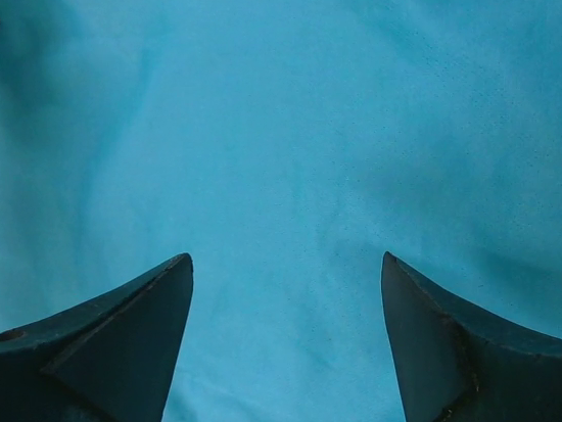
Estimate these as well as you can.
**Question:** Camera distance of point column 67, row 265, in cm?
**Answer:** 36.3

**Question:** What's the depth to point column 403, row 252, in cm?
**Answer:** 19.9

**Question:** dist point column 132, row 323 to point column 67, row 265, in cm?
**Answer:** 30.7

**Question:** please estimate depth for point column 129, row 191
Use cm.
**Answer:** 30.2

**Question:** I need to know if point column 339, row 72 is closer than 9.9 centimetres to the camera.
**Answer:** No

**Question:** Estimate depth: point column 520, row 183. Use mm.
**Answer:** 167

